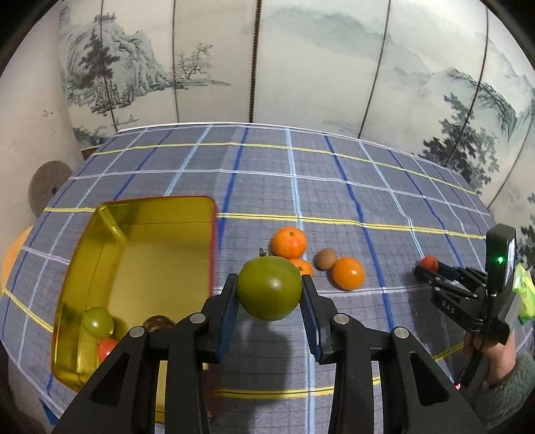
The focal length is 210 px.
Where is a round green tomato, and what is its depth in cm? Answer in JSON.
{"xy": [269, 289], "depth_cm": 9.6}
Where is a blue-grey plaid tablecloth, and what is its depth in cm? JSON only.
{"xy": [301, 187], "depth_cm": 33.8}
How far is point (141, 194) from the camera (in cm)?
30.0
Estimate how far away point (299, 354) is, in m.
0.171
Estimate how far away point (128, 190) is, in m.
0.303
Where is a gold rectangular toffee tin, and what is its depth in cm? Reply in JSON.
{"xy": [140, 264], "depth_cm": 21.6}
